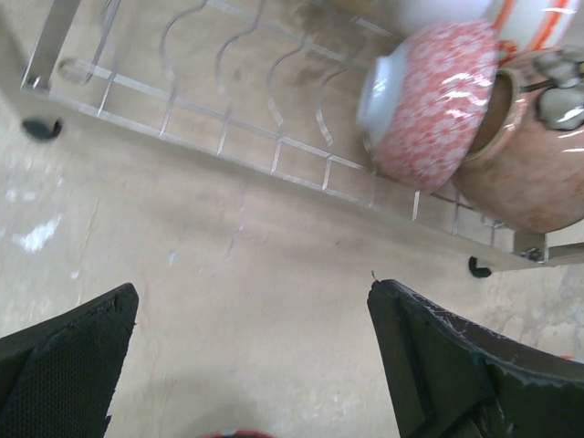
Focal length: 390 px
For this image, determine the depth of pixel x=370, y=59. Tell me briefly.
Close to 37.3 centimetres.
Tell me the distance from the viewpoint to pixel x=412, y=266. Answer in a sentence.
Its depth is about 34.6 centimetres.
So is pixel x=575, y=211 further from the camera than 50 centimetres, would you say? Answer yes or no.
No
